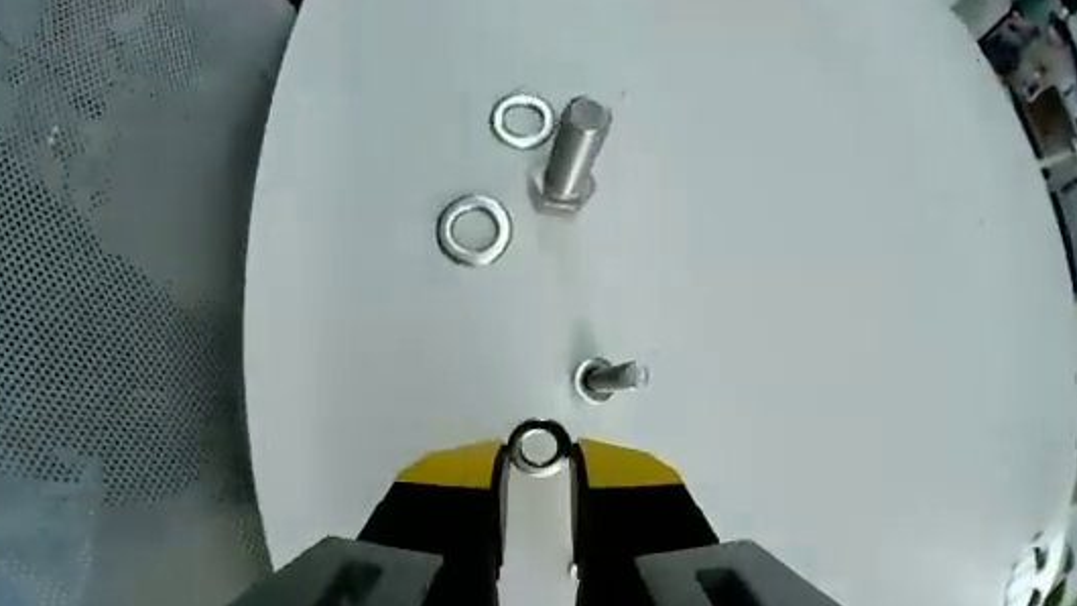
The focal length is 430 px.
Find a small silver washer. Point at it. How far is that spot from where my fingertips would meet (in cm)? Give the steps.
Where the fingertips would meet: pixel (556, 431), depth ≈ 12.8 cm
Small silver washer: pixel (472, 204), depth ≈ 21.2 cm
Ahead = object depth - fingertip depth = 21.2 - 12.8 = 8.4 cm
Right of the fingertips ≈ -3.5 cm
Down from the fingertips ≈ -8.1 cm
Distance = √(ahead² + right² + down²) = √(8.4² + (-3.5)² + (-8.1)²) = 12.2 cm
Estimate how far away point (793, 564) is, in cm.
16.3
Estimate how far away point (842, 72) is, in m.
0.282
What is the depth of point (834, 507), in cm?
17.4
